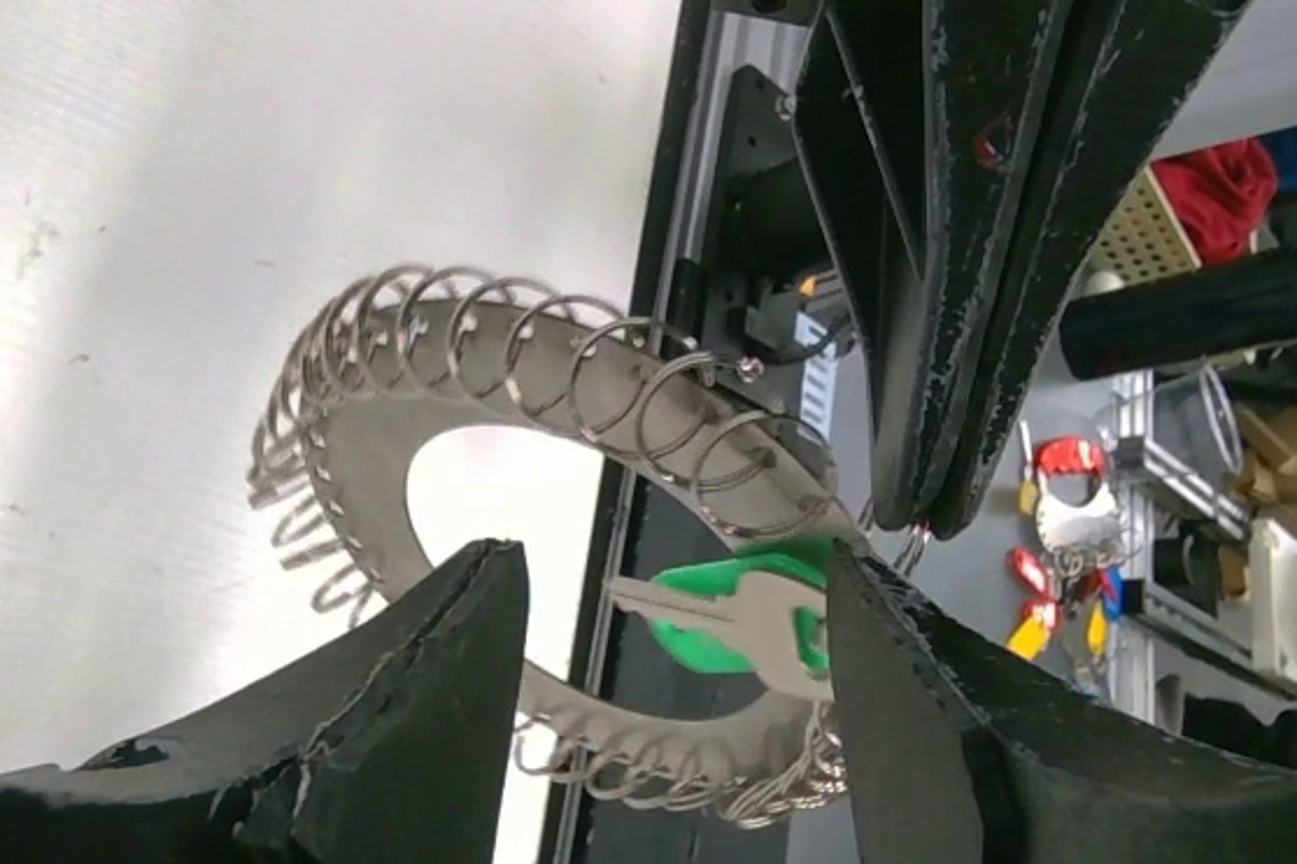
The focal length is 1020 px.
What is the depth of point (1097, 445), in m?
0.826
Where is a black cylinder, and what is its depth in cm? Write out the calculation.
Position in the image: (1291, 294)
Opposite edges: (1208, 268), (1225, 353)
Apparent size = sqrt((1225 - 1208)**2 + (353 - 268)**2) = 87 px
True size ~ 6.5 cm
Depth = focal length * true size / apparent size = 1020 * 6.5 / 87 = 76.2 cm
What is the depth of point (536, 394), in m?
0.167
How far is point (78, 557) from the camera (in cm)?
31.3
